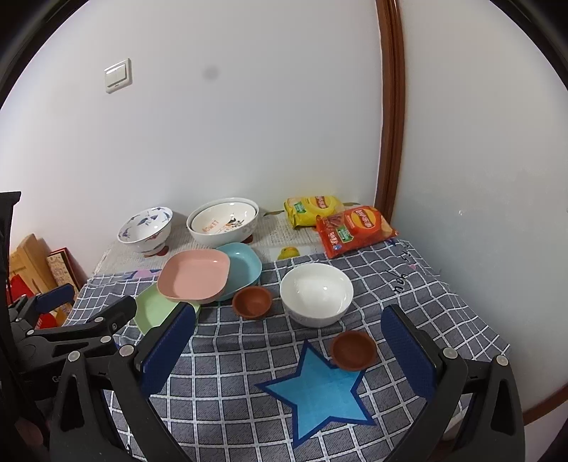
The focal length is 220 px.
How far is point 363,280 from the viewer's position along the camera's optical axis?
1.431ft

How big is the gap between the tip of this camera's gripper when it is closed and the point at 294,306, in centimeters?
25.2

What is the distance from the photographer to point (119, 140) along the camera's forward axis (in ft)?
1.50

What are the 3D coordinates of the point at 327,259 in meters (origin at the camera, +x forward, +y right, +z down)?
(0.500, 0.089, 0.040)

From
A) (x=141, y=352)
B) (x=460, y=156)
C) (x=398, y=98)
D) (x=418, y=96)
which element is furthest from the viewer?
(x=398, y=98)

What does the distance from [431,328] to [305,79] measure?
679 millimetres

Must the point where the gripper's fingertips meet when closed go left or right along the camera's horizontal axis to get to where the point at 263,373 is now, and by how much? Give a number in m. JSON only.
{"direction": "left", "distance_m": 0.041}

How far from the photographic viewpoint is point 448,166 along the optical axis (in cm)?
43.5

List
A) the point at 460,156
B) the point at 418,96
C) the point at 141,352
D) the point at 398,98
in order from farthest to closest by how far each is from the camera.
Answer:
the point at 398,98 → the point at 418,96 → the point at 460,156 → the point at 141,352

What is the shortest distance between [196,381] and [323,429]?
8.03 inches

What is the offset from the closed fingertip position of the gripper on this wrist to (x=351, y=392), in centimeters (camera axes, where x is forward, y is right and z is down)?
(12.7, 9.0, 18.3)

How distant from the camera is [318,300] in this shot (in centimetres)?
39.0

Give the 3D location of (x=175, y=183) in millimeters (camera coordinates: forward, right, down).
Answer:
(582, -344, -178)

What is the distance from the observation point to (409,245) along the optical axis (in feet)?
1.90

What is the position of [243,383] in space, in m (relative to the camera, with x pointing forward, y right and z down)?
(0.276, -0.069, 0.213)

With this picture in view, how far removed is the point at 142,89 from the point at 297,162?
0.53 meters

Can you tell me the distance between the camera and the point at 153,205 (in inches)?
23.46

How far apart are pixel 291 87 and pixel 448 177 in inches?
19.31

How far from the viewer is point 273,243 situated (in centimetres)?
56.0

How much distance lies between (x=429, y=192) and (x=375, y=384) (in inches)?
20.83

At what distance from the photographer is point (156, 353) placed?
6.7 centimetres

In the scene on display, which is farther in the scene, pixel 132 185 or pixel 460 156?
pixel 132 185

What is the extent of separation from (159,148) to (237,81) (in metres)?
0.29

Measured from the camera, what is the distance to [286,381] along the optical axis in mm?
279

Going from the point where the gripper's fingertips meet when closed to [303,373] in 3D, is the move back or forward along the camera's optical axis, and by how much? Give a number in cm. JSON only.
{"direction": "forward", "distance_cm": 16.0}

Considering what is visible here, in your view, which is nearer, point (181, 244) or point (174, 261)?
point (174, 261)

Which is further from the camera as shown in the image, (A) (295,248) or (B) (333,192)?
(B) (333,192)
